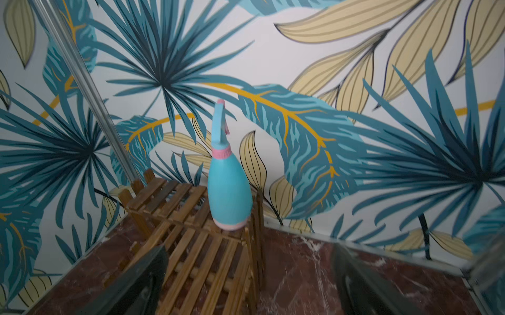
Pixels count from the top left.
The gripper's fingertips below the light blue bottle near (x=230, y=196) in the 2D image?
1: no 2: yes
2

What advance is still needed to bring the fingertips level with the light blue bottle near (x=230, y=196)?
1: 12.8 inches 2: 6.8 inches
2

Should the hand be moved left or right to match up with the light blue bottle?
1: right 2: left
2

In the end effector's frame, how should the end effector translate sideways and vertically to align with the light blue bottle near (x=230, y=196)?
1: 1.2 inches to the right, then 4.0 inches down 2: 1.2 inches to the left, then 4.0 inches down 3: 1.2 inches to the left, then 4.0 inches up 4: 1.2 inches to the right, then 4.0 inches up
2

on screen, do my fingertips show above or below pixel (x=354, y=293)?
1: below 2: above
2

